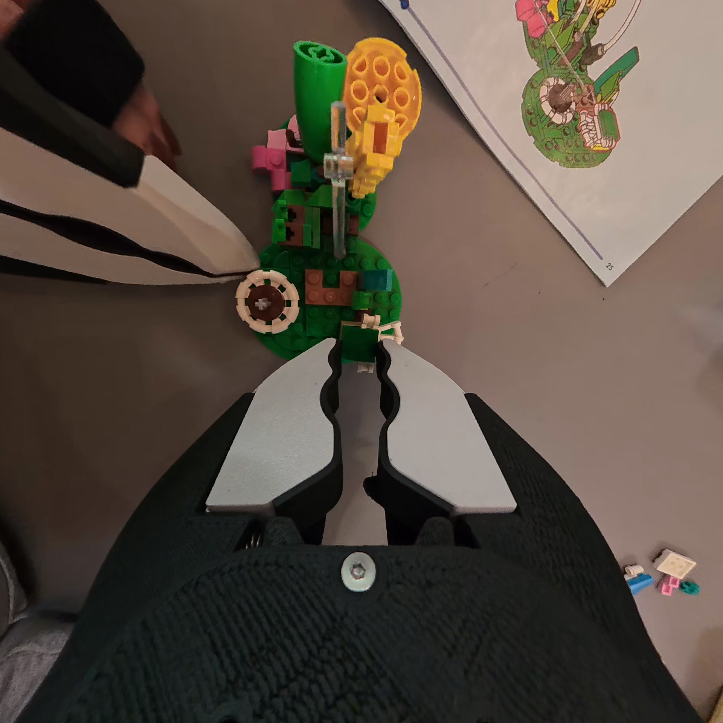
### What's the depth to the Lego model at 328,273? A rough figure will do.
about 6 inches

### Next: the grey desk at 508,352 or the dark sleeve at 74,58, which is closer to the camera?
the dark sleeve

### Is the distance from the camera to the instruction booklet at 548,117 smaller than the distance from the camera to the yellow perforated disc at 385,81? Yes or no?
no

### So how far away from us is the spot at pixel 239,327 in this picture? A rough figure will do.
about 6 inches

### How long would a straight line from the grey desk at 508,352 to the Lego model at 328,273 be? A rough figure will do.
about 4 inches

